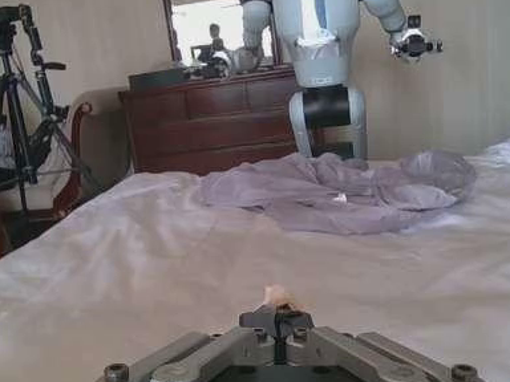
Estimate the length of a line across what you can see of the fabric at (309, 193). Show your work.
Actual size ≈ 57.2 cm
Edge pixels: (203, 196), (468, 191)
Size in pixels = √((468 − 203)² + (196 − 191)²) = 265 px
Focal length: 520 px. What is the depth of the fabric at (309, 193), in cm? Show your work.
Depth = focal length × actual size / size in pixels = 520 × 57.2 / 265 = 112.2 cm
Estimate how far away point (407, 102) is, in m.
3.299
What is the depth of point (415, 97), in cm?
328.3
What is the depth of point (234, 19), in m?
3.299
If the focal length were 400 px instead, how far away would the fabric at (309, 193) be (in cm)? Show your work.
Depth = focal length × actual size / size in pixels = 400 × 57.2 / 265 = 86.3 cm
